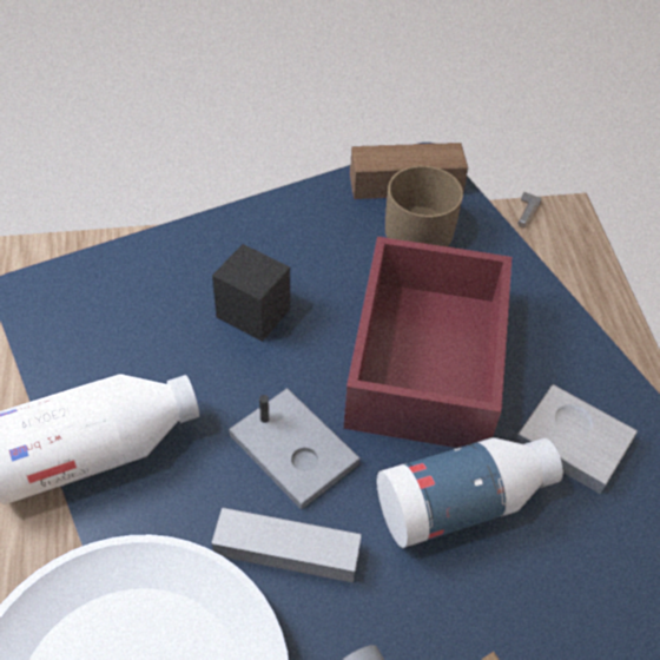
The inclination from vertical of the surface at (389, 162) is 89°.
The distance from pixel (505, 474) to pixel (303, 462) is 139 mm.
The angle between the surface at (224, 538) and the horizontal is 1°.
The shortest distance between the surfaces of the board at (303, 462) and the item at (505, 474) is 27 mm.
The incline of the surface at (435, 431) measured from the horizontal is 90°.
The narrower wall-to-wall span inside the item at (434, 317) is 91 mm.
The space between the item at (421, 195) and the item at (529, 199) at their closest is 57 mm.
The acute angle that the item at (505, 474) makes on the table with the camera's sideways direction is 19°.
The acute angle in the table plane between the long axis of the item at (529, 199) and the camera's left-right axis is 63°.
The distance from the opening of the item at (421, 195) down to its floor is 44 mm.
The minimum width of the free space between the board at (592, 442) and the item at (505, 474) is 7 mm.
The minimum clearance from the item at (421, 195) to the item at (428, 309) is 35 mm.
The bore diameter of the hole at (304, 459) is 19 mm.
